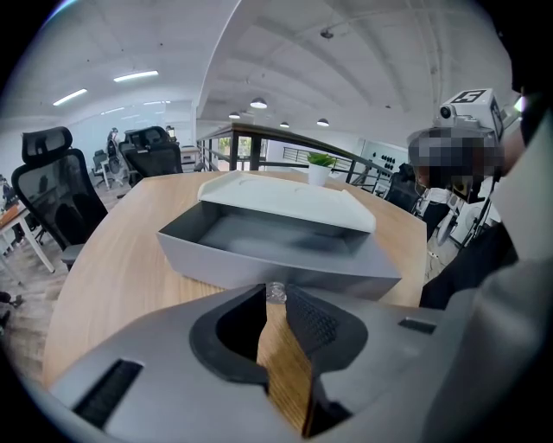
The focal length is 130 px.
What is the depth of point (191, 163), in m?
2.753
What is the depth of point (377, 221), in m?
0.374
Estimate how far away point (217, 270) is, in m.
0.110
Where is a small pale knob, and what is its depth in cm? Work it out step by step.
Pixel: (275, 291)
Edges: (276, 282), (276, 304)
Apparent span = 304 − 282 = 22 px
Actual span ≈ 1.7 cm
Depth = focal length × actual span ÷ apparent span = 130 × 1.7 ÷ 22 = 10.0 cm
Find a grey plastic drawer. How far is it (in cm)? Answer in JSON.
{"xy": [258, 252], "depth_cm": 17.8}
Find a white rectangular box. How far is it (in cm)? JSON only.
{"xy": [284, 198], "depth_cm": 20.0}
